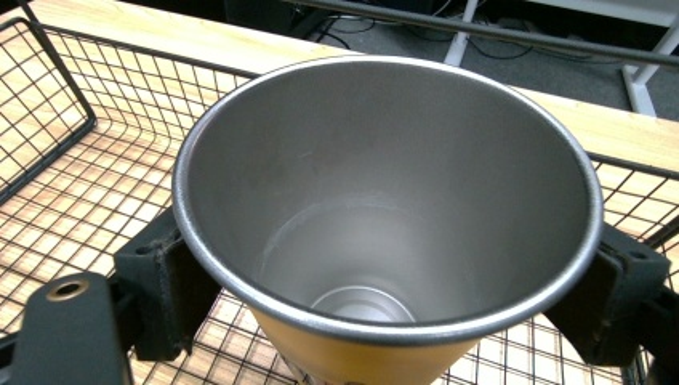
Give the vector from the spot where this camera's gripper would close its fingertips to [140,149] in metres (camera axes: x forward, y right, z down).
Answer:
(0.134, -0.150, -0.037)

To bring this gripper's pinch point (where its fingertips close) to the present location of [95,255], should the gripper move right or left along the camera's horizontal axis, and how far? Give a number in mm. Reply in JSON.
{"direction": "left", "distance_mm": 146}

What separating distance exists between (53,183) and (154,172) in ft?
0.205

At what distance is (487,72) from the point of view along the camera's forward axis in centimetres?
147.0

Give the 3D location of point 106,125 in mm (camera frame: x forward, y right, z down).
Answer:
(261, -176, -50)

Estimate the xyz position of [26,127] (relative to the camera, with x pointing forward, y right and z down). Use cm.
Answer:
(25.9, -23.4, -4.8)

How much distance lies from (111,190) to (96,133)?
2.44 inches

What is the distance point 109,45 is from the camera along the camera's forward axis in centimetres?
20.0

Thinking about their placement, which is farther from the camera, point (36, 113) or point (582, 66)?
point (582, 66)

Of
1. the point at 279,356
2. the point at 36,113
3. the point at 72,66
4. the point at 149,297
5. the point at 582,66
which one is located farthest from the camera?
the point at 582,66

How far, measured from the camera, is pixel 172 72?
0.310 metres

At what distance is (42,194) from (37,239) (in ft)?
0.117

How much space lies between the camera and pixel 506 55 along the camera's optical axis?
1.559 m

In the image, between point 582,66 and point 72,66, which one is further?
point 582,66

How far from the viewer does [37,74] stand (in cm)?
30.2

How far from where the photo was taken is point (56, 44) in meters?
0.335

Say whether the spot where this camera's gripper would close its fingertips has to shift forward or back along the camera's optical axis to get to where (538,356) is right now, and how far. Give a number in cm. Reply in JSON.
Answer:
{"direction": "forward", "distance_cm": 5.4}

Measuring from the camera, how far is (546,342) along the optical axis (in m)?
0.171

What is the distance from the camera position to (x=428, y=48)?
1.579 metres

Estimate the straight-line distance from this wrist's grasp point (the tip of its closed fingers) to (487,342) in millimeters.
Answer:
110

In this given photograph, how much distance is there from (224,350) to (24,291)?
11.4cm

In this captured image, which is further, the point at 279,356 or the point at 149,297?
the point at 279,356

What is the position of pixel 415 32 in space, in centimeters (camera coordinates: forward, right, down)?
(165.9, 36.7, -76.1)

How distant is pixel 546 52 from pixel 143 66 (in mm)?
1782

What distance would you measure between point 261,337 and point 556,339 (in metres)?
0.146

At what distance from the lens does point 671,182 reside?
24.4cm

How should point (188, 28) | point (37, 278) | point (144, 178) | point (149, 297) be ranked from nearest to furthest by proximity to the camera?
point (149, 297) < point (37, 278) < point (144, 178) < point (188, 28)
